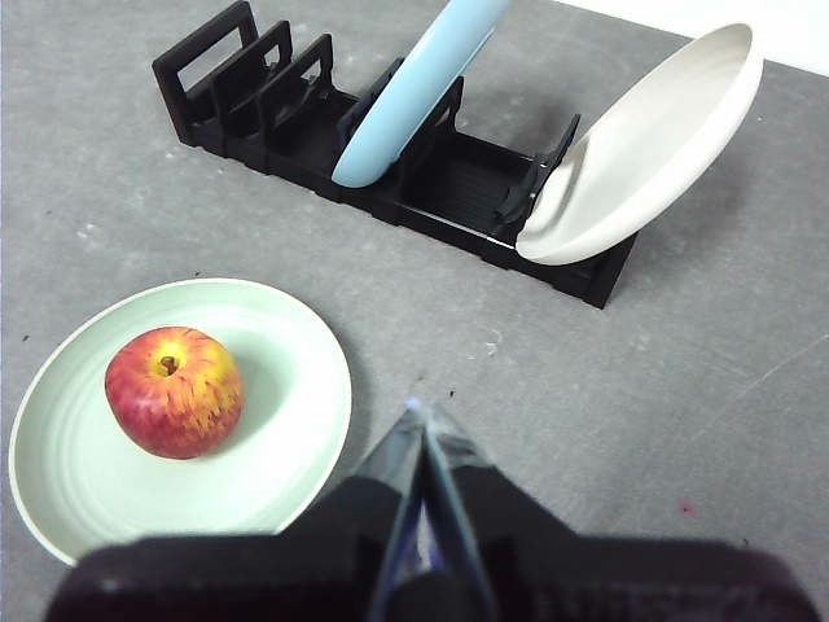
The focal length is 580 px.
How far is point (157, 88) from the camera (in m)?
0.580
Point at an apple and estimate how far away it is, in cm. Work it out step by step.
Location: (174, 381)
Opposite edges: (146, 332), (205, 451)
Size in the image = sqrt((205 - 146)^2 + (451 - 332)^2) = 133 px
Actual size ≈ 7.7 cm
Depth = focal length * actual size / size in the image = 580 * 7.7 / 133 = 33.6 cm
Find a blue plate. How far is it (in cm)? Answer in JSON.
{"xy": [461, 29], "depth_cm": 34.3}
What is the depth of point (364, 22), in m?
0.666
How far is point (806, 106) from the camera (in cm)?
59.6
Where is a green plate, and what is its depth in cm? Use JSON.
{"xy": [91, 491], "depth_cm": 34.1}
